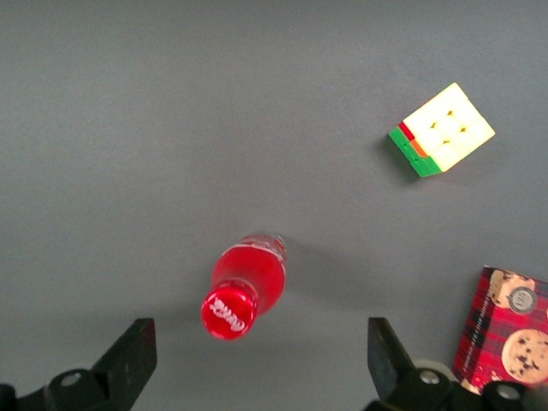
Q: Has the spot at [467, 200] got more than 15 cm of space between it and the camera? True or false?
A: True.
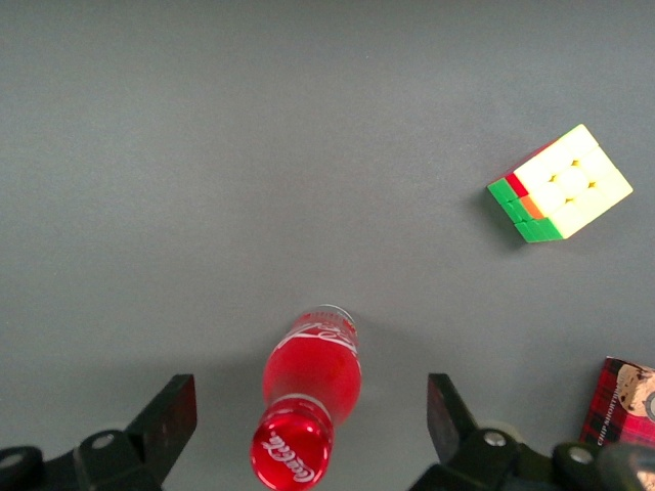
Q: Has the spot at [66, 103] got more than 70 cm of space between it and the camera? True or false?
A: False.
